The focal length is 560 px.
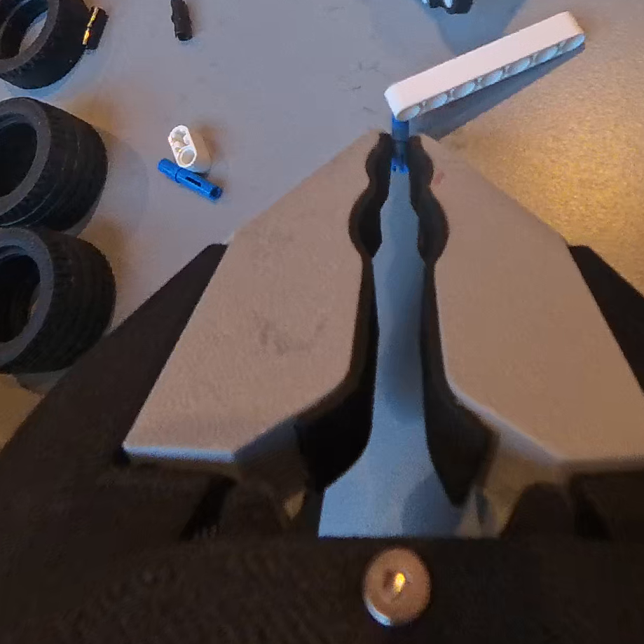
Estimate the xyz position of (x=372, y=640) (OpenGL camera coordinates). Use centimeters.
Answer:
(0.5, -2.5, -5.4)

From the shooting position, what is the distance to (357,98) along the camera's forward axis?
16.1cm

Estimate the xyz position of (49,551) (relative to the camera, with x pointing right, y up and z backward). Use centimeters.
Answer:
(-2.6, -2.0, -6.7)

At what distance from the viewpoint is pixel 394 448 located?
152 mm

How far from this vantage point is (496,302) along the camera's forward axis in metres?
0.083

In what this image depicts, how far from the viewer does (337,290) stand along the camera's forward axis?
8.8 cm

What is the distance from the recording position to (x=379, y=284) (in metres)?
0.155

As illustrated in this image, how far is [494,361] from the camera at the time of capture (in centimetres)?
7.6

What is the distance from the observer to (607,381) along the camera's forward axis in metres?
0.072

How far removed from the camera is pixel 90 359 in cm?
8.4

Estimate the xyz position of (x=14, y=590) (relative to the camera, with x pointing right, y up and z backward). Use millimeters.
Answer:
(-27, -23, -65)

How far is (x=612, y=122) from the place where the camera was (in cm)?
12.8
